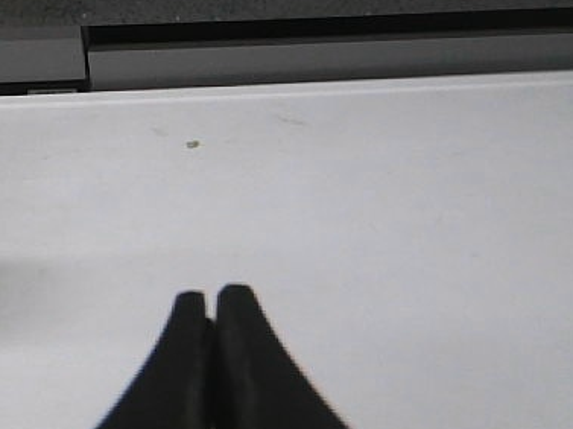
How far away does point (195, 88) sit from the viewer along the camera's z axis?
0.581m

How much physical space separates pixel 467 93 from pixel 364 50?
0.085 metres

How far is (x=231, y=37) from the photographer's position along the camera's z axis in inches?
23.25

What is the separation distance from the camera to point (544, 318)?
14.77 inches

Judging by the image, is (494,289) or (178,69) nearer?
(494,289)

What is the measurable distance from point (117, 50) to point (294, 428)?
53.3 centimetres

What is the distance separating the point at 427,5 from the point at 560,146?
0.459ft

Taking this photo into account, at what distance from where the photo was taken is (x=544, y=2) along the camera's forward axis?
567 millimetres

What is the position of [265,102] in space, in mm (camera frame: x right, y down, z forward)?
(-16, -84, 562)

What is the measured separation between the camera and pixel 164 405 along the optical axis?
8.2 cm

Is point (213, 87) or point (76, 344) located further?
point (213, 87)

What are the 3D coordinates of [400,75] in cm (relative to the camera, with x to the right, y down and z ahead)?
(9.2, -11.3, 61.0)

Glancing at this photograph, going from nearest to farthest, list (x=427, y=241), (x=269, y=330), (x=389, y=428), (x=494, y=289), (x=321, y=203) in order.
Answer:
(x=269, y=330)
(x=389, y=428)
(x=494, y=289)
(x=427, y=241)
(x=321, y=203)

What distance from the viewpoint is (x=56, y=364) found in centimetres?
34.1

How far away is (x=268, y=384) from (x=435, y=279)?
320 mm

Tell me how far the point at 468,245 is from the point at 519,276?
3.1cm

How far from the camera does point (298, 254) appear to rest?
0.412 meters

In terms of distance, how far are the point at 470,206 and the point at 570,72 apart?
0.221 meters

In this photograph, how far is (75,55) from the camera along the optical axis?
0.569 m

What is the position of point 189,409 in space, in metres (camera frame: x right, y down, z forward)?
(-0.010, 0.021, 0.082)

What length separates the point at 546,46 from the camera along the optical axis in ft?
1.996

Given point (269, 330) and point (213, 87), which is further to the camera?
point (213, 87)

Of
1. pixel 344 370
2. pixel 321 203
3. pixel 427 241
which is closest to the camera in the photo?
pixel 344 370
